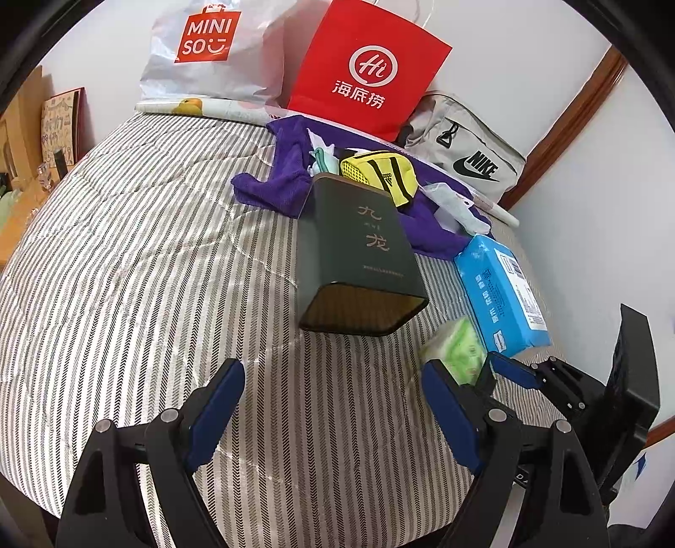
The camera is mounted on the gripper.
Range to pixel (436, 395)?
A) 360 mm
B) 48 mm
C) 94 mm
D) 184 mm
C)
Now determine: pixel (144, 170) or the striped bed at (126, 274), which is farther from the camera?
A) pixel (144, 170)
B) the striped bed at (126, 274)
A)
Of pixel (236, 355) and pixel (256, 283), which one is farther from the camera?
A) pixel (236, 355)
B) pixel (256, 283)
B)
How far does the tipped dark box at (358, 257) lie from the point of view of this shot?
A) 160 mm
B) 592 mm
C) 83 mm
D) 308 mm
A)
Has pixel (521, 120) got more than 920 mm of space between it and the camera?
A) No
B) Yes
A)
